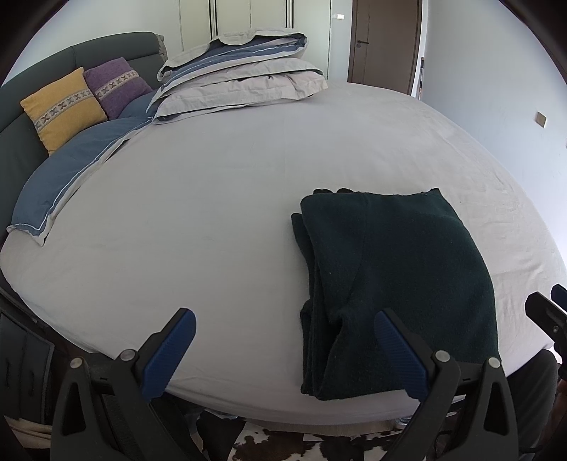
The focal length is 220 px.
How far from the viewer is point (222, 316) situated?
0.201 meters

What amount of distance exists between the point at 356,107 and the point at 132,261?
2.722 feet

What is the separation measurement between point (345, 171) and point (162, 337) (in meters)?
0.372

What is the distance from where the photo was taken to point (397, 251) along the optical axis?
0.605ft

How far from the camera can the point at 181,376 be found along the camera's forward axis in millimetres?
160

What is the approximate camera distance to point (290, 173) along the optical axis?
1.167 feet

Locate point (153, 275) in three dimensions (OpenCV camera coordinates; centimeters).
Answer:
(-16.0, 3.9, 22.9)

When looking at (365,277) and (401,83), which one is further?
(401,83)

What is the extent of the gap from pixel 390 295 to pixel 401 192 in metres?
0.243

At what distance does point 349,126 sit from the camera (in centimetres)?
52.0

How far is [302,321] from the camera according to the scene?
0.192 metres

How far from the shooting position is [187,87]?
0.605 metres

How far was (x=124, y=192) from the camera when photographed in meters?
0.354

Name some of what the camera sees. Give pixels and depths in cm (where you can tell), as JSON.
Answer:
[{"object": "blue pillow", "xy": [67, 177]}, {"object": "folded dark garment", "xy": [397, 284], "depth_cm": 16.6}, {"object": "door", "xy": [385, 39]}, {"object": "folded duvet", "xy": [241, 78], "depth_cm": 61.6}]

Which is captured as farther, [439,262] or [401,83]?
[401,83]

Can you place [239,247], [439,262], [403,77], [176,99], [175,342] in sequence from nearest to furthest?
[175,342], [439,262], [239,247], [176,99], [403,77]

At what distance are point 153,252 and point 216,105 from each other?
2.091 feet

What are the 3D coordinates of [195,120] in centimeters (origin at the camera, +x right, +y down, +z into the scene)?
(-30.1, -42.3, 60.5)
